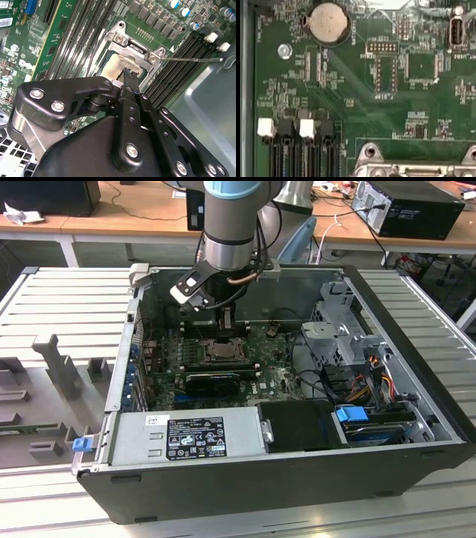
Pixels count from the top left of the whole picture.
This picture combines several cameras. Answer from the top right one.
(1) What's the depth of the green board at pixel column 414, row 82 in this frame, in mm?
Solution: 186 millimetres
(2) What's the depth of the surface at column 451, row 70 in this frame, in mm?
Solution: 184 millimetres
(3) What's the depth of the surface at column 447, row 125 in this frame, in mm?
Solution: 182 millimetres
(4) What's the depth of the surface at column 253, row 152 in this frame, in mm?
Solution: 193 millimetres
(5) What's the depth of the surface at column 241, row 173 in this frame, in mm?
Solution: 187 millimetres
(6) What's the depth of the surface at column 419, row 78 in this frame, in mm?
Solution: 186 millimetres
